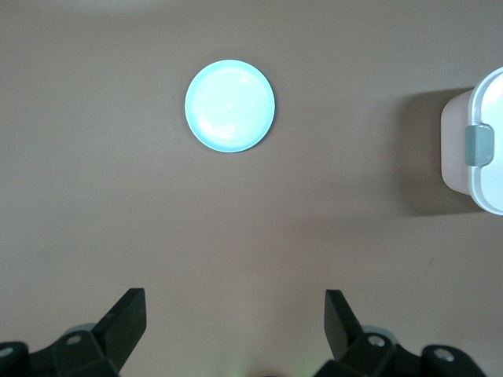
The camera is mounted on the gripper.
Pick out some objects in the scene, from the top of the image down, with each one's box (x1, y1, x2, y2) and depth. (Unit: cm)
1. light blue round lid: [185, 60, 275, 152]; 63.4 cm
2. white plastic food container: [441, 68, 503, 215]; 48.4 cm
3. light blue round lid: [466, 68, 503, 215]; 47.6 cm

